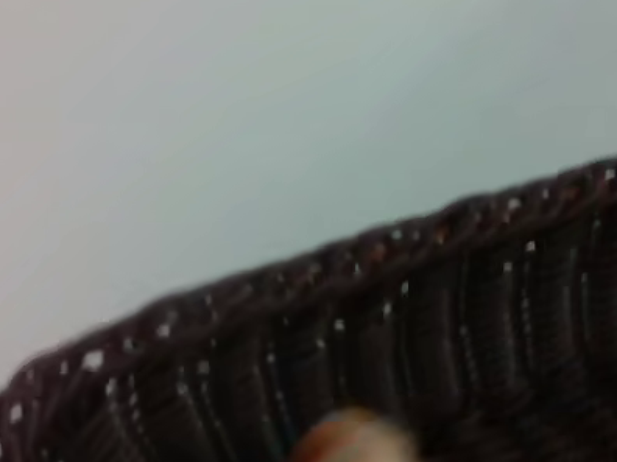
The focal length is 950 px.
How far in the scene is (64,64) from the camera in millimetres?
434

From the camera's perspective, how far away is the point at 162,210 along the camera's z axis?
39.5 centimetres

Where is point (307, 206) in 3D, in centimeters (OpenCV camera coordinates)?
(0.0, -1.0, 39.6)

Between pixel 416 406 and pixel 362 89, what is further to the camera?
pixel 362 89

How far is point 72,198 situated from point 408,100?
5.95 inches

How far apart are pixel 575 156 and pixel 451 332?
11.0 centimetres

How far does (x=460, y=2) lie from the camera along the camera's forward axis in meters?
0.449

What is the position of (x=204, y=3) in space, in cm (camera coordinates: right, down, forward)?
(-4.9, -10.8, 45.1)

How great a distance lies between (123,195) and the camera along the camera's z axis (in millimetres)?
399

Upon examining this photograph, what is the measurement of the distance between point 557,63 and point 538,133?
0.135 feet

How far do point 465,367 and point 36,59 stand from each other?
237 mm

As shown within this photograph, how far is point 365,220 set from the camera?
39.2cm

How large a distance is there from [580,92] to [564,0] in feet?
0.180

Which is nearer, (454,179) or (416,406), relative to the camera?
(416,406)

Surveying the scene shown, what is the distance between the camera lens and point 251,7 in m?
0.449

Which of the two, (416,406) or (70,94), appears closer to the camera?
(416,406)

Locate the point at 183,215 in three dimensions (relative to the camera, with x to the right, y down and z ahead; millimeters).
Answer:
(-52, -7, 394)

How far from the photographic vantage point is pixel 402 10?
447 millimetres

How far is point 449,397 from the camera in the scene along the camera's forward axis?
349mm

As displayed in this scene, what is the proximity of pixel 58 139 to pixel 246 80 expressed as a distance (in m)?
0.086

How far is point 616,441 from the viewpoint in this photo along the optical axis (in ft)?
1.134
